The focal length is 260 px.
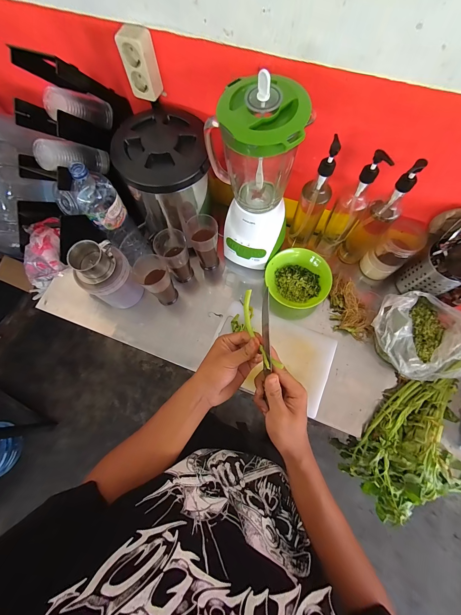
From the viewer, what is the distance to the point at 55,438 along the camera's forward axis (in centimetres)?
134.7

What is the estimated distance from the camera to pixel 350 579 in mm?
316

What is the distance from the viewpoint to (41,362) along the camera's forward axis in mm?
1495

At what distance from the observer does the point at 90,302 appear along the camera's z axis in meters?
0.745

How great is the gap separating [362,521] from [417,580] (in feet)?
0.895

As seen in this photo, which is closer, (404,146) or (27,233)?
(404,146)

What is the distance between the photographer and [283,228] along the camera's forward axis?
25.61 inches

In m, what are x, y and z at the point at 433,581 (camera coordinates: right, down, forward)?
(0.872, 1.176, 1.098)

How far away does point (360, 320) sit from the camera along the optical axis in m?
0.660

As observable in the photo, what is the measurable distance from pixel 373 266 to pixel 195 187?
51.0 centimetres

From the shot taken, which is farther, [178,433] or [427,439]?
[427,439]

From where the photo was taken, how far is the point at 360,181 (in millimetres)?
516

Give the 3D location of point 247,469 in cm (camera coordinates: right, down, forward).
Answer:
(2.7, 26.3, 41.4)

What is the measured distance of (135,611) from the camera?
0.636 feet

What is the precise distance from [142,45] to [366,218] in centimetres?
56.2

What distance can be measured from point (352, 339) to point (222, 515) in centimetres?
53.0

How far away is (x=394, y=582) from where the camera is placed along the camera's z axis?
110.2cm

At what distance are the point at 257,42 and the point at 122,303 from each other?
64.3 centimetres

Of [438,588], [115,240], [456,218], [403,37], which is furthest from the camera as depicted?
[438,588]

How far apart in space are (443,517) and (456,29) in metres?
1.684

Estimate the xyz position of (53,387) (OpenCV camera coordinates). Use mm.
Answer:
(-1007, 452, 1451)

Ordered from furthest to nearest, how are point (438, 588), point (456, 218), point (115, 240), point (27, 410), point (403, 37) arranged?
point (27, 410), point (438, 588), point (115, 240), point (456, 218), point (403, 37)

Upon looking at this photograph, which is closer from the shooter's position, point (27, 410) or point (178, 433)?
point (178, 433)
